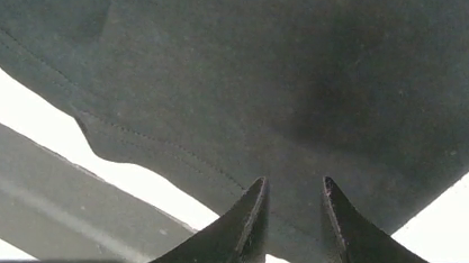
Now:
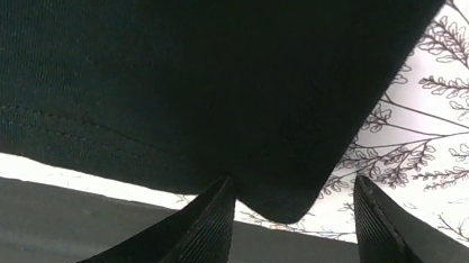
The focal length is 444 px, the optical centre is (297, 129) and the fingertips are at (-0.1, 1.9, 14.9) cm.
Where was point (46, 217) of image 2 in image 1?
[131, 227]
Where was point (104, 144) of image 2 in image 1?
[222, 187]
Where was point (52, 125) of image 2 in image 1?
[195, 164]
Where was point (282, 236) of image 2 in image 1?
out of view
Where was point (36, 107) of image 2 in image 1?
[191, 149]
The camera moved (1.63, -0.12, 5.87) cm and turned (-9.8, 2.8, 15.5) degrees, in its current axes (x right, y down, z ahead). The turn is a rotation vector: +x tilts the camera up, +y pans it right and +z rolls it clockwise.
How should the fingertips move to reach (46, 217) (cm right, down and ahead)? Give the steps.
Match in image 1: (131, 227)
Lens distortion: small
Corrected for the turn = (131, 227) rotated by (9.8, -2.8, -15.5) degrees = (134, 194)
Shift in x = 134 - 46 = 88 px
Pixels from centre = 134 - 297 = -163 px
Depth = (focal length × move right - pixels from centre × move ahead) / shift = (444 × 1.63 - (-163) × 5.87) / 88 = (723.72 - (-956.81)) / 88 = 1680.53 / 88 = 19.1 cm
Right of the camera = (x - centre x) × depth / focal length = (46 - 297) × 19.1 / 444 = -10.8 cm
Down from the camera = (y - centre y) × depth / focal length = (217 - 129) × 19.1 / 444 = 3.8 cm
Offset = (right, down, depth) - fingertips = (-10.8, 3.8, 19.1) - (-0.1, 1.9, 14.9) = (-10.7, 1.9, 4.2) cm
Between the fingers? no
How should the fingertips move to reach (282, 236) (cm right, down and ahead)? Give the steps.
Match in image 1: out of view, so can't triangulate
Depth ≈ 18.2 cm
Right of the camera = (x - centre x) × depth / focal length = (282 - 297) × 18.2 / 444 = -0.6 cm
Down from the camera = (y - centre y) × depth / focal length = (236 - 129) × 18.2 / 444 = 4.4 cm
Offset = (right, down, depth) - fingertips = (-0.6, 4.4, 18.2) - (-0.1, 1.9, 14.9) = (-0.5, 2.5, 3.3) cm
Between the fingers? no
